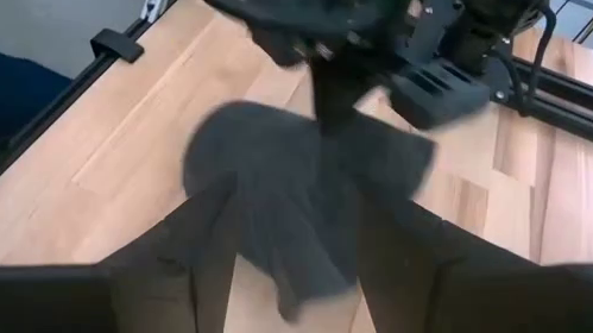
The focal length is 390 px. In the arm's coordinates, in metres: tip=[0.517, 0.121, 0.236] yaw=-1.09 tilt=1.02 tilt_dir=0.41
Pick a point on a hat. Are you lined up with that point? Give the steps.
Hat: pixel (297, 178)
Where the gripper would land if lowered vertically: (236, 330)
Offset right in the picture: about 0.051 m
Offset up in the picture: about 0.127 m
Picture right, in the arm's axes = (cos(yaw), sin(yaw)) = (cos(-1.09), sin(-1.09)) = (0.462, -0.887)
Picture up, in the arm's axes = (-sin(yaw), cos(yaw)) = (0.887, 0.462)
Move = offset right * picture right + offset up * picture up = 0.051 * (0.462, -0.887) + 0.127 * (0.887, 0.462) = (0.136, 0.013) m
Goal = tip + move = (0.517, 0.121) + (0.136, 0.013) = (0.653, 0.134) m
Length of the move = sqrt(0.136^2 + 0.013^2) = 0.137 m
Lined up (within 0.02 m)? 0.137 >= 0.02, so no
